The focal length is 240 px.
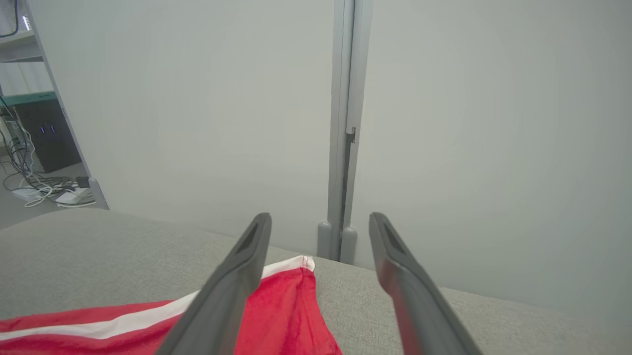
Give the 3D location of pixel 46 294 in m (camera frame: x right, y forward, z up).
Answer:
(-0.315, 0.270, -0.114)

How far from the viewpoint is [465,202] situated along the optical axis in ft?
1.729

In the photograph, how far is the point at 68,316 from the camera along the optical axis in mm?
218

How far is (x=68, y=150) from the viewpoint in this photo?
1.545m

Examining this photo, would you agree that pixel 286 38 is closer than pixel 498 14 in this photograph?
No

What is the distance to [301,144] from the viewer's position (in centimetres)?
60.3

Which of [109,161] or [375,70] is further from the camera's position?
[109,161]

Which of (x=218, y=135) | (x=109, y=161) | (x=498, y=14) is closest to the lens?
(x=498, y=14)

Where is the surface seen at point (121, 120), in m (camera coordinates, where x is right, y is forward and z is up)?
(-0.631, 0.777, 0.250)

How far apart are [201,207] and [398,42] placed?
0.738m

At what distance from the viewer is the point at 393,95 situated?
48.9 centimetres

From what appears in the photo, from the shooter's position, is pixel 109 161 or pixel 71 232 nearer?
pixel 71 232

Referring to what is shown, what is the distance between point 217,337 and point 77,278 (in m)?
0.369

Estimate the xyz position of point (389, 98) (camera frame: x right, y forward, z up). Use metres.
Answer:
(0.152, 0.494, 0.201)

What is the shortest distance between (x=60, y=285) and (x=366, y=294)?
37.0 cm

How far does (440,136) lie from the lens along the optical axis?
1.608 ft

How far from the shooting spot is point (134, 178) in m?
0.881

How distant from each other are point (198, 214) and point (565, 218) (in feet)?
3.239

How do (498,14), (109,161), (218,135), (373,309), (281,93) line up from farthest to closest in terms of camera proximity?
(109,161) > (218,135) > (281,93) > (498,14) > (373,309)

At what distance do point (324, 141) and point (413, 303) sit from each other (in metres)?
0.539

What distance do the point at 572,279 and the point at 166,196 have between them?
1.174 meters

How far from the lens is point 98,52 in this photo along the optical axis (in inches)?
27.19

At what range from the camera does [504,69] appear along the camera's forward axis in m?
0.410
